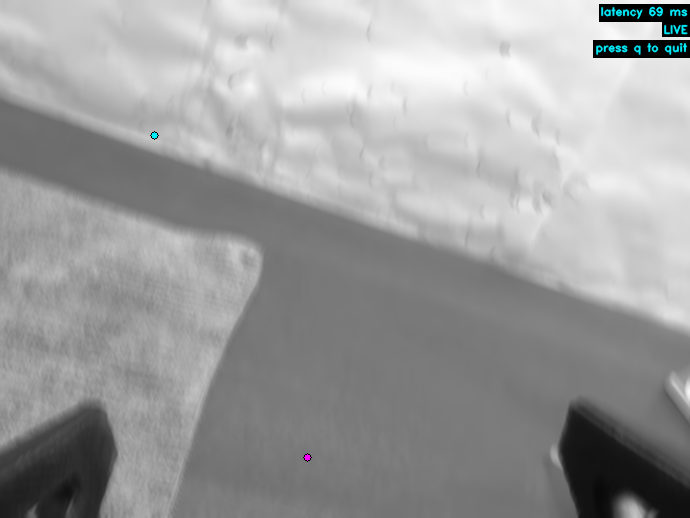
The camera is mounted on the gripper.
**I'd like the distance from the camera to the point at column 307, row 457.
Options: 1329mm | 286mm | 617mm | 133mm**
286mm

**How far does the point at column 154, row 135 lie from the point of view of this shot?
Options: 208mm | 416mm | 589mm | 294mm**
589mm

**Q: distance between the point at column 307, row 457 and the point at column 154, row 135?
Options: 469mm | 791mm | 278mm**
469mm

